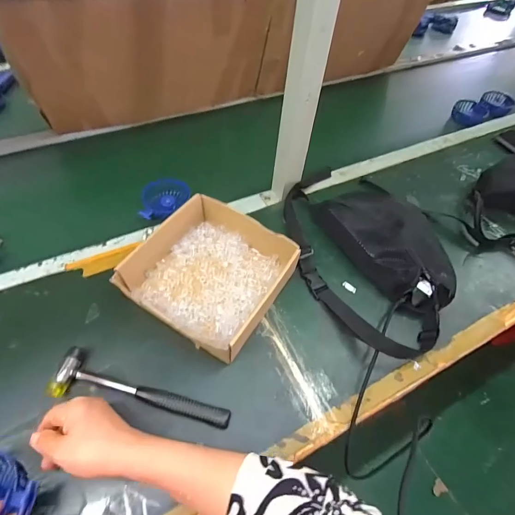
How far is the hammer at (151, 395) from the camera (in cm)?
44.1
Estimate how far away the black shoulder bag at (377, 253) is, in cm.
58.2
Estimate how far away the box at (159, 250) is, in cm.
54.8
